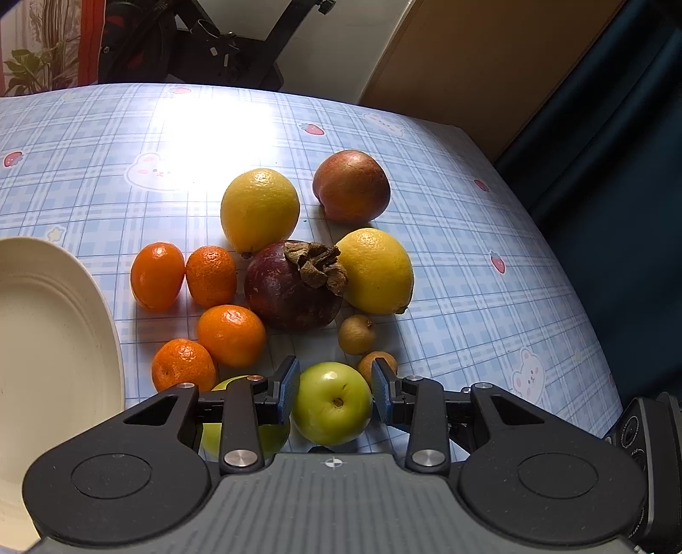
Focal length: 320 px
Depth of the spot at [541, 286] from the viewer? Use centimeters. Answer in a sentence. The camera sees the spot at [541, 286] at a depth of 36.9 cm.
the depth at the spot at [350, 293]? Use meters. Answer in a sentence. Relative to the camera, the spot at [350, 293] sits at a depth of 0.220 m.
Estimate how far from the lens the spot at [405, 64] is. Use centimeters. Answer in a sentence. The distance between the lens and the spot at [405, 64] is 47.3 cm.
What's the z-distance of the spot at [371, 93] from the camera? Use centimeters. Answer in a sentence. Along the camera's viewing axis, the spot at [371, 93] is 53.6 cm out.
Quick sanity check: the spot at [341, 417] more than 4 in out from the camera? yes
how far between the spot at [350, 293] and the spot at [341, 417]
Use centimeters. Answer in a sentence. Going straight from the spot at [350, 293] to the spot at [341, 417] covers 9.6 cm.
